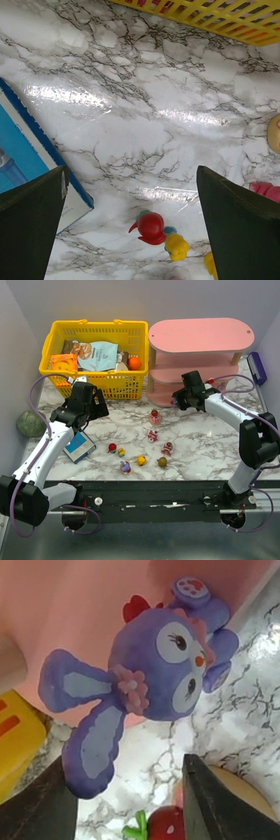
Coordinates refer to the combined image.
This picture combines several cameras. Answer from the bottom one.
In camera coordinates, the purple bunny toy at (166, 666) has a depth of 13.6 cm.
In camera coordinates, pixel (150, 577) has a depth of 18.8 cm.
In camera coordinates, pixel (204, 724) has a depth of 24.8 cm.
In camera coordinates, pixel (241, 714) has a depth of 23.0 cm.
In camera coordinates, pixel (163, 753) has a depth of 27.8 cm.
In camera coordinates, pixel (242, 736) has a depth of 23.5 cm.
